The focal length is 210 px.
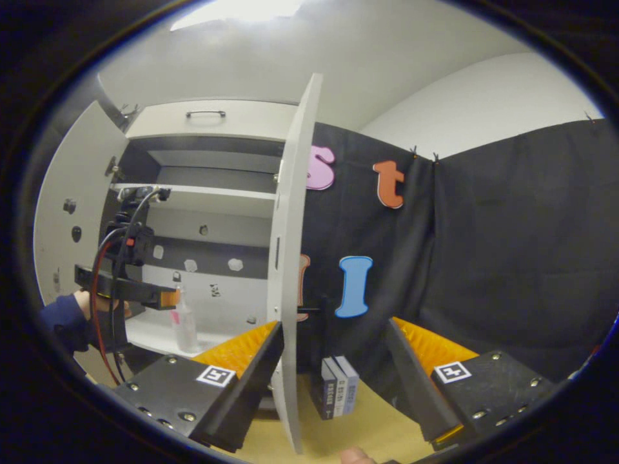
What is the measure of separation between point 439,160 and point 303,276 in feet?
3.103

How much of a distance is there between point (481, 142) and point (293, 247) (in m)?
1.194

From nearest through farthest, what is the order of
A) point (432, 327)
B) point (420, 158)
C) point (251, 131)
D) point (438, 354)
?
point (438, 354) → point (251, 131) → point (432, 327) → point (420, 158)

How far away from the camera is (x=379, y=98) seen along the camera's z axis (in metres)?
1.395

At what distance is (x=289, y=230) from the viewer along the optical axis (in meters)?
0.180

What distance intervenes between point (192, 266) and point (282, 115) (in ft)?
2.036

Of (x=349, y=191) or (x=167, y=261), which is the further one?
(x=349, y=191)

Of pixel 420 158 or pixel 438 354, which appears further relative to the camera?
pixel 420 158

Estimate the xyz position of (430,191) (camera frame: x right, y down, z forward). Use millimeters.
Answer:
(598, -239, 886)

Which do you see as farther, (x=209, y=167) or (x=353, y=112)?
(x=353, y=112)

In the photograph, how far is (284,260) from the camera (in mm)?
177

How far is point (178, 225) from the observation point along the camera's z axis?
0.641 meters

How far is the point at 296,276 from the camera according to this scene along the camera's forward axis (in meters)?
0.177

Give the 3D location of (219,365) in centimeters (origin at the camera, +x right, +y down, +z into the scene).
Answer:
(-5.1, 8.0, 8.2)

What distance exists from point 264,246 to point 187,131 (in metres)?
0.496

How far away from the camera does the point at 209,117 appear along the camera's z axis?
1.341 feet

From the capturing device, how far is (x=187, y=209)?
2.091ft

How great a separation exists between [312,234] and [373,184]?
377mm

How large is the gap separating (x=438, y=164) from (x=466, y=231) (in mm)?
440

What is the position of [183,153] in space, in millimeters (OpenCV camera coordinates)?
(-390, -270, 501)

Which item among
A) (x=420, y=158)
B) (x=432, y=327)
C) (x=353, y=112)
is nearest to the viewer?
(x=432, y=327)

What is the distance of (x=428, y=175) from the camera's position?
0.900 metres

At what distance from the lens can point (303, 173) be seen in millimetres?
188
